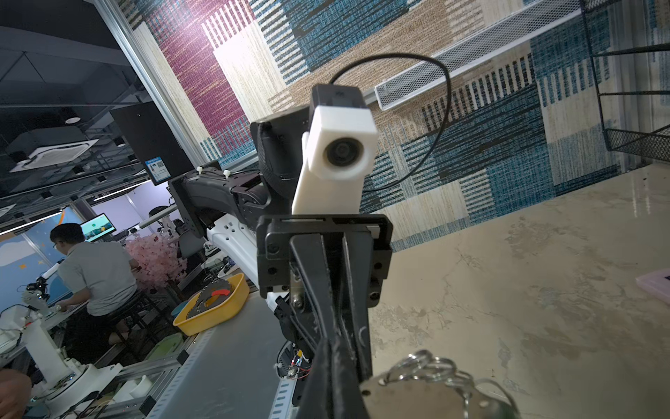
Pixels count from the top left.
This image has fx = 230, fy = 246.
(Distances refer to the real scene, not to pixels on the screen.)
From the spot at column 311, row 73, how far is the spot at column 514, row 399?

Around 68.0 cm.

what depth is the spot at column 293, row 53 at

Around 58.8 cm.

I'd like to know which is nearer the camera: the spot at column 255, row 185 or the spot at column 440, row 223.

The spot at column 255, row 185.

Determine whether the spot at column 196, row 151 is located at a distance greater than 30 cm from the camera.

Yep.

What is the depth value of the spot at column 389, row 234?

Around 18.3 cm.

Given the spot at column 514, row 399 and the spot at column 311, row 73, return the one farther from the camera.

The spot at column 311, row 73.

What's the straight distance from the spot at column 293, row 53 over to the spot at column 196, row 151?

Around 39.7 cm.

